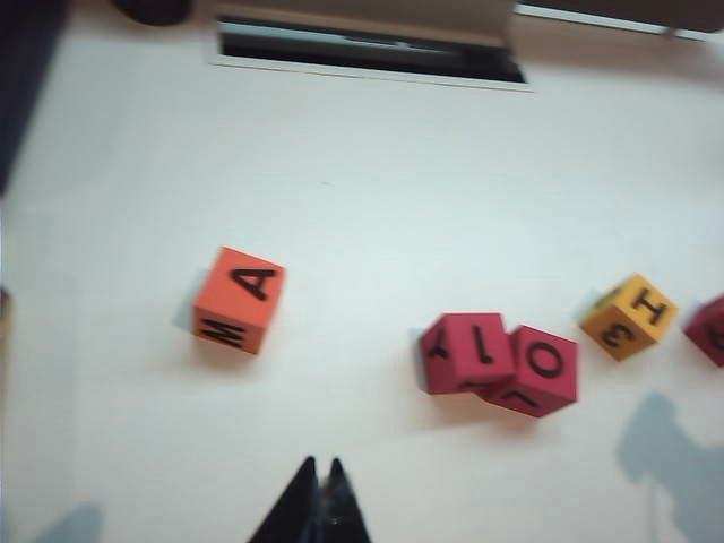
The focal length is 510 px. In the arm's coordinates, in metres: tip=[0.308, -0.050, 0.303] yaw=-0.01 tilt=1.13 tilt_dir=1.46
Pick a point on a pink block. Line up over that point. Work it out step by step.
Pink block: pixel (466, 345)
Where the gripper would land: below the image
Gap right in the image ~ 0.130 m
Gap up in the image ~ 0.152 m
Image right, in the arm's axes = (cos(yaw), sin(yaw)) = (cos(-0.01), sin(-0.01)) = (1.000, -0.010)
Image up, in the arm's axes = (-sin(yaw), cos(yaw)) = (0.010, 1.000)
Move = gap right * image right + gap up * image up = 0.130 * (1.000, -0.010) + 0.152 * (0.010, 1.000) = (0.132, 0.151) m
Goal = tip + move = (0.308, -0.050) + (0.132, 0.151) = (0.440, 0.101) m
Length of the move = sqrt(0.132**2 + 0.151**2) = 0.201 m
Lined up to begin with (within 0.02 m)? 0.201 >= 0.02, so no
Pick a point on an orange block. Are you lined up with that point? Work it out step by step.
Orange block: pixel (234, 304)
Where the gripper would land: below the image
Gap right in the image ~ -0.039 m
Gap up in the image ~ 0.157 m
Image right, in the arm's axes = (cos(yaw), sin(yaw)) = (cos(-0.01), sin(-0.01)) = (1.000, -0.010)
Image up, in the arm's axes = (-sin(yaw), cos(yaw)) = (0.010, 1.000)
Move = gap right * image right + gap up * image up = -0.039 * (1.000, -0.010) + 0.157 * (0.010, 1.000) = (-0.037, 0.157) m
Goal = tip + move = (0.308, -0.050) + (-0.037, 0.157) = (0.271, 0.107) m
Length of the move = sqrt((-0.037)**2 + 0.157**2) = 0.161 m
Lined up (within 0.02 m)? 0.161 >= 0.02, so no
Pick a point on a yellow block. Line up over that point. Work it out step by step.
Yellow block: pixel (629, 319)
Where the gripper would land: below the image
Gap right in the image ~ 0.284 m
Gap up in the image ~ 0.202 m
Image right, in the arm's axes = (cos(yaw), sin(yaw)) = (cos(-0.01), sin(-0.01)) = (1.000, -0.010)
Image up, in the arm's axes = (-sin(yaw), cos(yaw)) = (0.010, 1.000)
Move = gap right * image right + gap up * image up = 0.284 * (1.000, -0.010) + 0.202 * (0.010, 1.000) = (0.286, 0.199) m
Goal = tip + move = (0.308, -0.050) + (0.286, 0.199) = (0.594, 0.149) m
Length of the move = sqrt(0.286**2 + 0.199**2) = 0.348 m
Lined up to begin with (within 0.02 m)? 0.348 >= 0.02, so no
